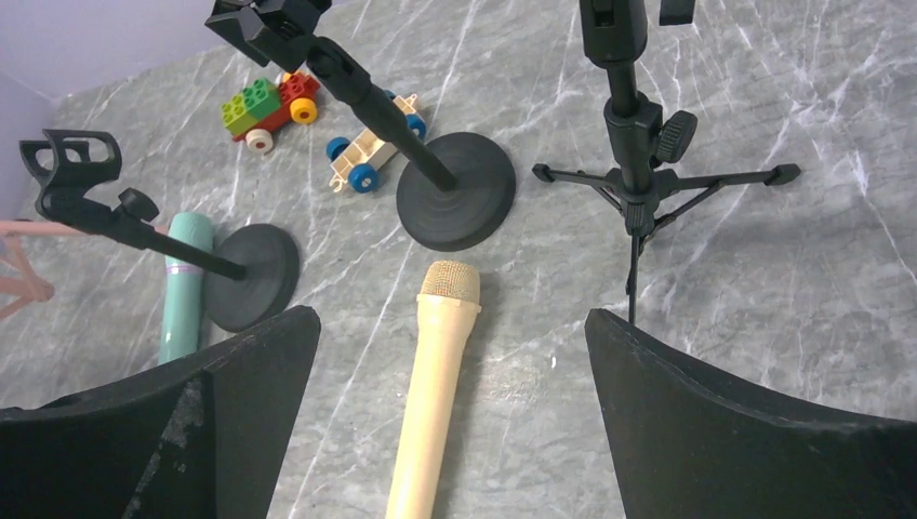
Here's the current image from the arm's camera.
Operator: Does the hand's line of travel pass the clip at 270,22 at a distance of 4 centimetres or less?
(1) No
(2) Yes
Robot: 1
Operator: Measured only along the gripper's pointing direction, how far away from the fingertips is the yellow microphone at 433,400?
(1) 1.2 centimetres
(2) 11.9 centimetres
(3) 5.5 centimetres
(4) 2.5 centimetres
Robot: 3
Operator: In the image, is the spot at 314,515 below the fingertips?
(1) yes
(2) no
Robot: 1
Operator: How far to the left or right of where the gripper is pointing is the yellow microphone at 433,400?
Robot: left 1.9 centimetres
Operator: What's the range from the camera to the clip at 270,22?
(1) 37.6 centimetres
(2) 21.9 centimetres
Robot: 2
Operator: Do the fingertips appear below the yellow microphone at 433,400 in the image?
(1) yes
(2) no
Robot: 2
